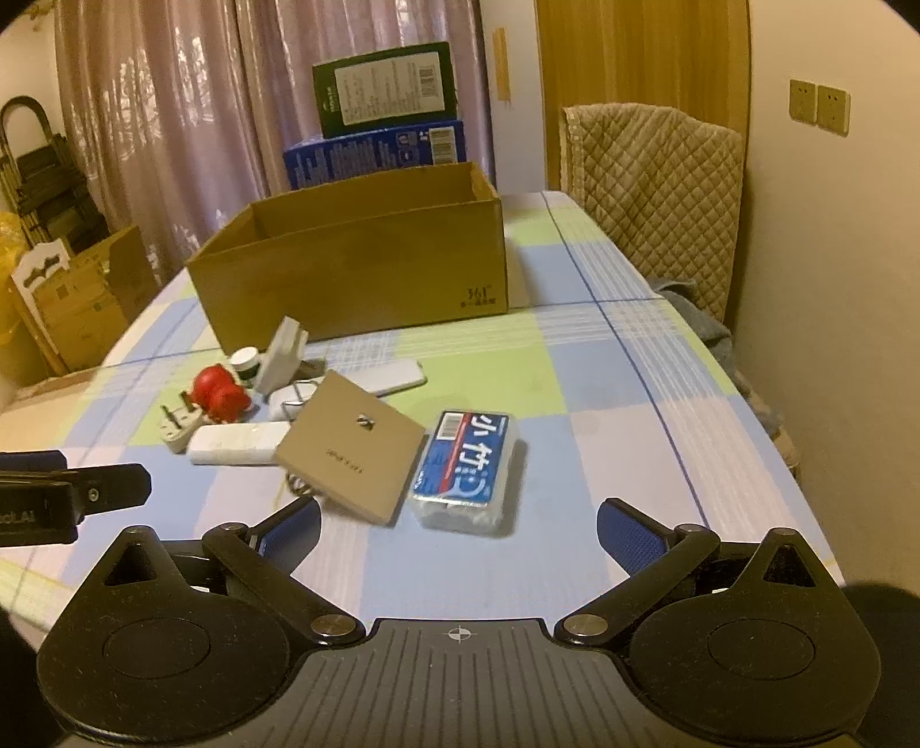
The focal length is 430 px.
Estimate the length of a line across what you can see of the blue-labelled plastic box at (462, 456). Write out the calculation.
True size ≈ 7.9 cm
Opposite edges: (452, 526), (470, 411)
Size in pixels = sqrt((470 - 452)^2 + (526 - 411)^2) = 116 px
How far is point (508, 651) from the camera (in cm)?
5.2
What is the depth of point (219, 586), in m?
0.074
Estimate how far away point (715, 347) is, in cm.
73.2
